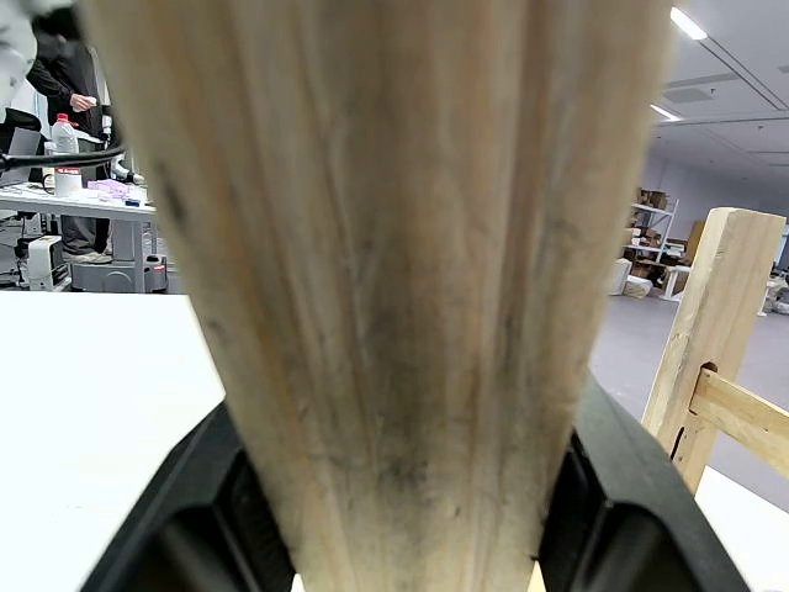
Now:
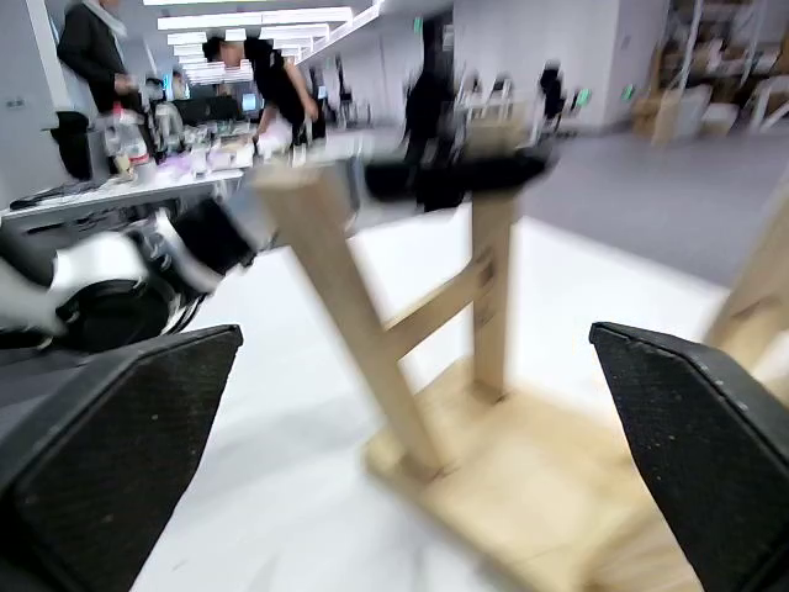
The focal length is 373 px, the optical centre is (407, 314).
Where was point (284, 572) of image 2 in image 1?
out of view
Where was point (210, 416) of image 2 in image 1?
on the gripper
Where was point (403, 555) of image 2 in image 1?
out of view
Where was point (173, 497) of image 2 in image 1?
on the gripper
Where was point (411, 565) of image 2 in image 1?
out of view
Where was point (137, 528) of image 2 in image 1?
on the gripper
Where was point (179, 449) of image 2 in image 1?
on the gripper
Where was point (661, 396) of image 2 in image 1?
on the gripper
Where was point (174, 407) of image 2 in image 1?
on the gripper
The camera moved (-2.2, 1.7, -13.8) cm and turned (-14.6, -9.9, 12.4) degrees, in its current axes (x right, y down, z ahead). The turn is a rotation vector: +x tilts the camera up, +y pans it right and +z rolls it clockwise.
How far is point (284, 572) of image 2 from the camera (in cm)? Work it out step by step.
Same point in image 1: out of view, so can't triangulate
Depth ≈ 25.2 cm
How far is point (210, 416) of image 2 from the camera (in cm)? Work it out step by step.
Same point in image 1: it moves with the camera, so can't triangulate
Depth ≈ 8.6 cm
